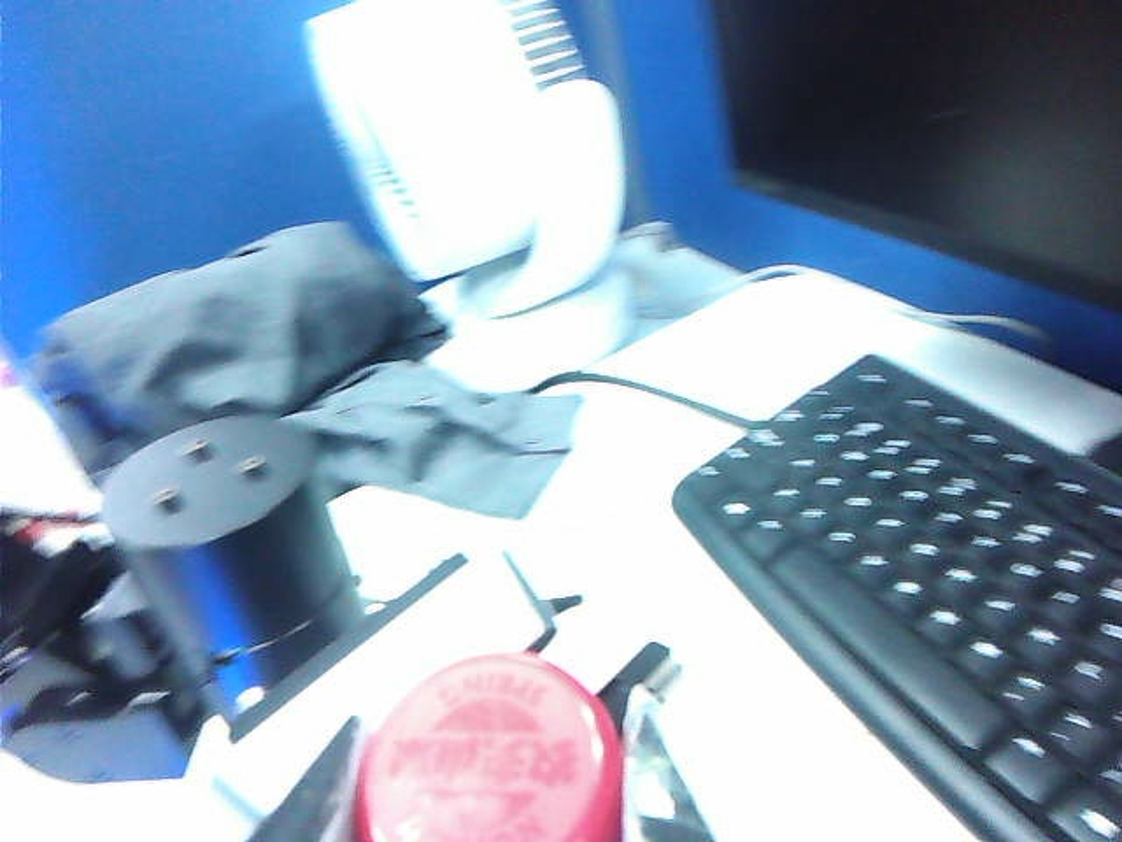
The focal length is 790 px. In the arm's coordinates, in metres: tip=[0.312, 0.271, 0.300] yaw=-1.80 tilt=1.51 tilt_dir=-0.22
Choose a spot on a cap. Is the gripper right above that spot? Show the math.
Cap: at (488, 769)
Going straight down, the gripper lands at: (496, 728)
Gap right in the image ≈ 0.000 m
Gap up in the image ≈ -0.006 m
Image right, in the arm's axes = (cos(yaw), sin(yaw)) = (cos(-1.80), sin(-1.80)) = (-0.227, -0.974)
Image up, in the arm's axes = (-sin(yaw), cos(yaw)) = (0.974, -0.227)
Move = gap right * image right + gap up * image up = 0.000 * (-0.227, -0.974) + (-0.006) * (0.974, -0.227) = (-0.006, 0.001) m
Goal = tip + move = (0.312, 0.271) + (-0.006, 0.001) = (0.306, 0.272) m
Distance to move = sqrt((-0.006)^2 + 0.001^2) = 0.006 m
Lined up (within 0.02 m)? 0.006 < 0.02, so yes
